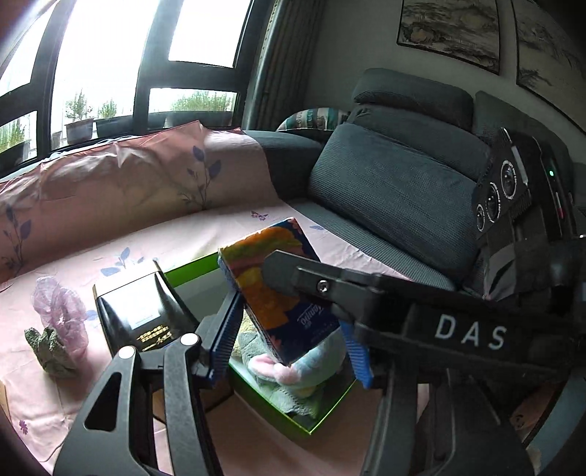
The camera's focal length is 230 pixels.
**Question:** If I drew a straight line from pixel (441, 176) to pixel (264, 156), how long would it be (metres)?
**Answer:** 0.619 metres

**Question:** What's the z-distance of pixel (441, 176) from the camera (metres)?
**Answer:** 0.625 metres

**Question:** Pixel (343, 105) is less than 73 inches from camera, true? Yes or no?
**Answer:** yes

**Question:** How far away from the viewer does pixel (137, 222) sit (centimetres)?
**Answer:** 46.9 centimetres

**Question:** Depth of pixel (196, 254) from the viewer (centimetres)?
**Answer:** 42.5 centimetres

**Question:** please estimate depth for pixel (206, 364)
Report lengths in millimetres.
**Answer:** 70 millimetres

